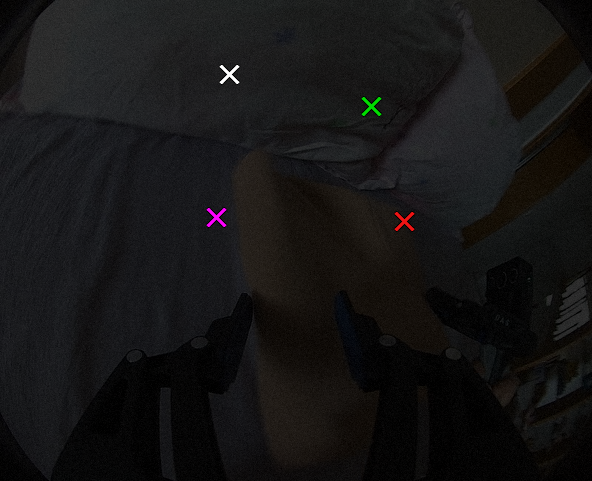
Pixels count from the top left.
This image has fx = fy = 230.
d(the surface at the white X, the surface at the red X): 252 millimeters
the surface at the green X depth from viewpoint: 233 millimeters
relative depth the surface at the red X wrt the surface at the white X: 113 millimeters
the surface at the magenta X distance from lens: 188 millimeters
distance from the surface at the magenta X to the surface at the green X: 221 millimeters
